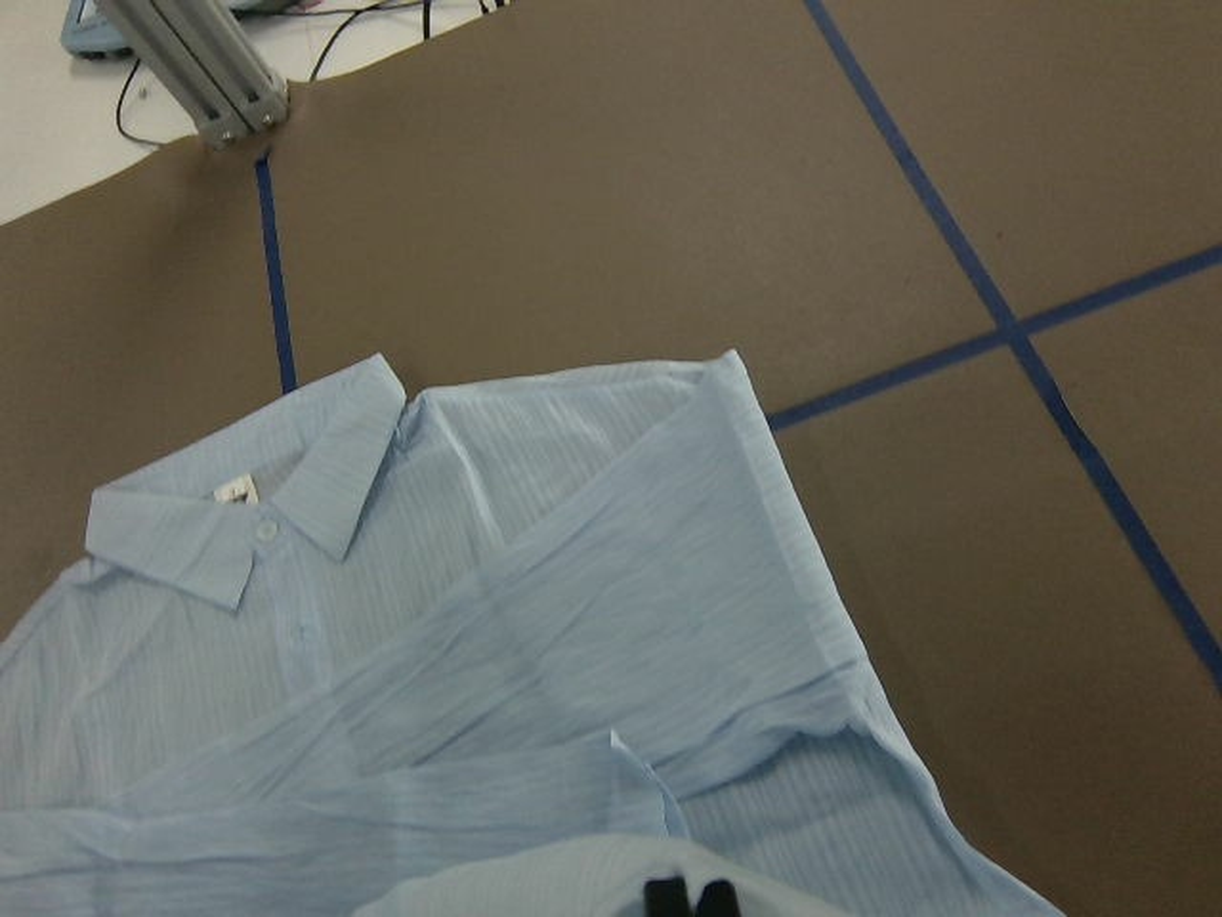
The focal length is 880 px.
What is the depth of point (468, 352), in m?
0.534
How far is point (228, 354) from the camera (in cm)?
58.0
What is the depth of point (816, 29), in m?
0.576
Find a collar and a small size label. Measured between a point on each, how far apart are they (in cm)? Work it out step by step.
Collar: pixel (188, 543), depth ≈ 52.0 cm
Small size label: pixel (239, 491), depth ≈ 52.9 cm
Offset in the image plane ≈ 4.0 cm
Depth offset = 52.9 − 52.0 = 0.9 cm
Total distance = √(offset in the image plane² + depth offset²) = √(4.0² + 0.9²) = 4.1 cm
